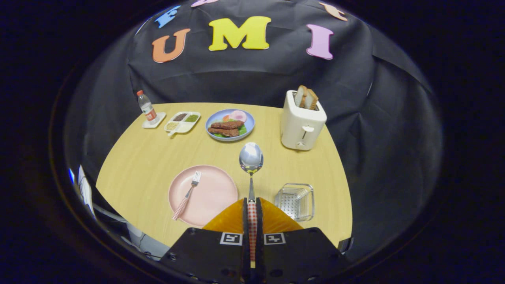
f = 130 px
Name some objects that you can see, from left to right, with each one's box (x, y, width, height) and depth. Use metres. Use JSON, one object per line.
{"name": "white divided dish", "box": [164, 111, 37, 25], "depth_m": 0.494}
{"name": "pink plate", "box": [168, 165, 70, 63], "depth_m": 0.327}
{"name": "fork", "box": [172, 171, 29, 49], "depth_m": 0.342}
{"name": "blue plate", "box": [205, 109, 50, 33], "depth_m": 0.533}
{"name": "grilled meat", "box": [208, 127, 31, 10], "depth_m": 0.460}
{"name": "grilled meat", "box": [211, 121, 33, 8], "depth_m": 0.491}
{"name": "metal wire basket", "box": [274, 183, 40, 39], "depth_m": 0.307}
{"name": "white toaster", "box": [281, 90, 46, 60], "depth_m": 0.376}
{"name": "bread slice", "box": [294, 85, 14, 23], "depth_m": 0.386}
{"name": "bread slice", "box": [304, 89, 14, 21], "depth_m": 0.380}

